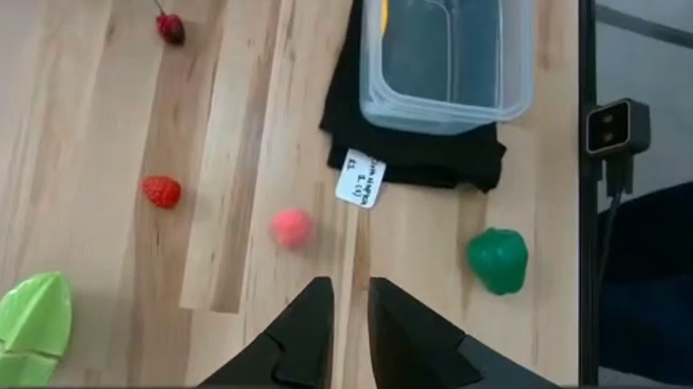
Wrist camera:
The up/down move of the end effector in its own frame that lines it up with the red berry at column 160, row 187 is 3 cm down.
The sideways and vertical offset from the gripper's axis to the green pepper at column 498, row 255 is 14 cm right and 9 cm down.
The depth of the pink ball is 34 cm.
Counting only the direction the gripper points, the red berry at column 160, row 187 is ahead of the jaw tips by 21 cm.
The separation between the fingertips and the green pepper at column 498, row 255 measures 28 cm.
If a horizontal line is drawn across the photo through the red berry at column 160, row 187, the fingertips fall below it.
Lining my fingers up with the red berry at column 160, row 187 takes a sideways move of 12 cm left.
